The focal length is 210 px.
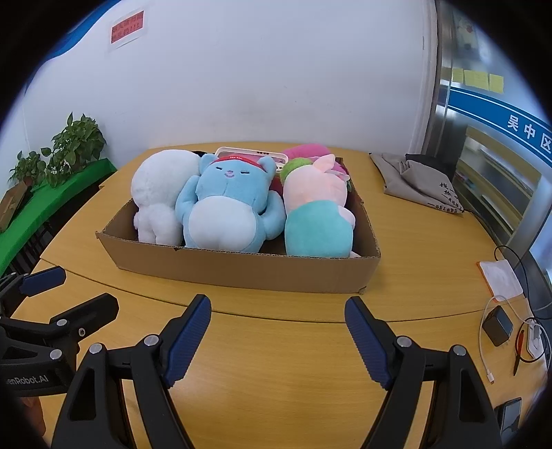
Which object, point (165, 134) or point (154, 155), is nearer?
point (154, 155)

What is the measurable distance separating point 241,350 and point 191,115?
36.51 inches

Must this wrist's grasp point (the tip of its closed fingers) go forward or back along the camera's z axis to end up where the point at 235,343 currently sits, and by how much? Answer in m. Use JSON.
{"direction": "forward", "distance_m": 0.109}

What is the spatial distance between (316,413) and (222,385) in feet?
0.362

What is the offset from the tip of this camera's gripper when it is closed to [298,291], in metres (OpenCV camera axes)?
(0.029, 0.037, 0.168)

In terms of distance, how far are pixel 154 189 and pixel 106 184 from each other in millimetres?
548

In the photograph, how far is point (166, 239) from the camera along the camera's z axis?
1.012 ft

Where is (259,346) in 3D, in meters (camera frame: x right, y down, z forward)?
(-0.021, 0.131, 0.236)

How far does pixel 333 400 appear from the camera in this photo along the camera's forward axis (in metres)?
0.183

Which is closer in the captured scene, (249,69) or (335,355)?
(335,355)

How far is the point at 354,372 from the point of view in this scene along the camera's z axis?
20.8cm

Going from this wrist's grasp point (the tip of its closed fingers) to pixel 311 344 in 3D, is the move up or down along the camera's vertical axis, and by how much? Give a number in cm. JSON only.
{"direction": "down", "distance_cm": 9.4}

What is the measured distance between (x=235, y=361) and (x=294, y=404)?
87 mm

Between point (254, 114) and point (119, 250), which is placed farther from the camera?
point (254, 114)

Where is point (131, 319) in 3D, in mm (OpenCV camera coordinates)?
(-215, 118, 243)

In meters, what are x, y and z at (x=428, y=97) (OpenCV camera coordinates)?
(0.655, -0.613, 0.584)

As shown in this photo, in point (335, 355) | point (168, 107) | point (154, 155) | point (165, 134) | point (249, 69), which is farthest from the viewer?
point (165, 134)

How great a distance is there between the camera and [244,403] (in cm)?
18.1

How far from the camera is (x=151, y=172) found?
0.958 feet

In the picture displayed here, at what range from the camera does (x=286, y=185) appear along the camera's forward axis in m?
0.306

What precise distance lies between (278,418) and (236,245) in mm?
219

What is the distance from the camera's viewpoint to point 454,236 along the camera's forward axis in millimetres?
406

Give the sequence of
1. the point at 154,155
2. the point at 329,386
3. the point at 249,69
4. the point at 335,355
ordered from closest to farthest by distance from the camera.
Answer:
the point at 329,386
the point at 335,355
the point at 154,155
the point at 249,69

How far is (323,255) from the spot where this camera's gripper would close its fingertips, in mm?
141

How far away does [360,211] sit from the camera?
0.342 meters

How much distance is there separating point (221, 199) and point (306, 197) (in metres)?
0.113

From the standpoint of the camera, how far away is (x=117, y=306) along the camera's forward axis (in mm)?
98
